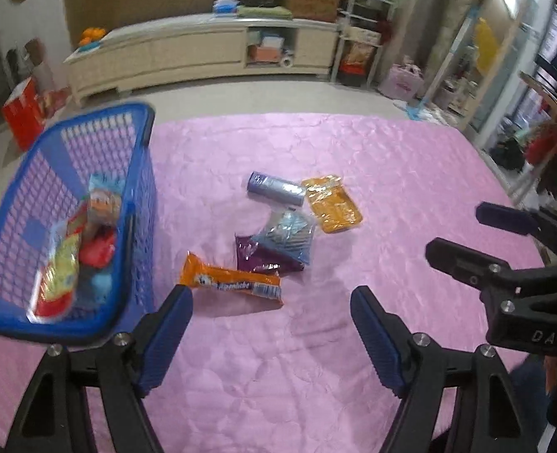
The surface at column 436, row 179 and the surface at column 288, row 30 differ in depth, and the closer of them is the surface at column 436, row 179.
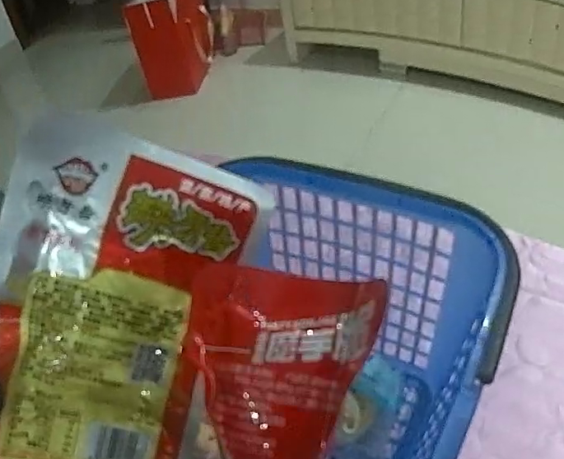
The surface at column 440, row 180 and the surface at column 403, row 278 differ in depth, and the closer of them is the surface at column 403, row 278.
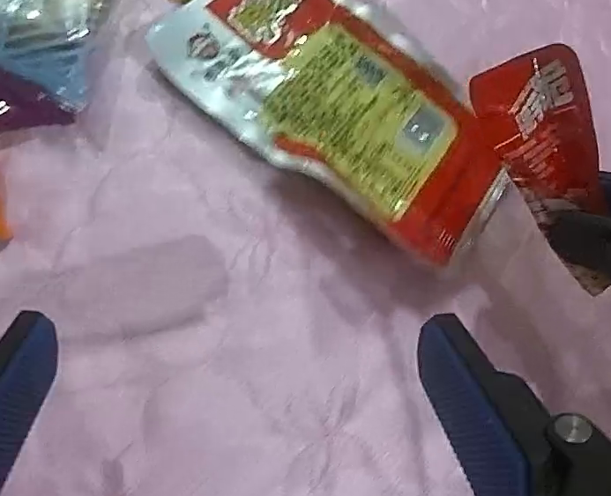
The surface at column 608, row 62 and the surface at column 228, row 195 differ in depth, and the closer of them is the surface at column 228, row 195.
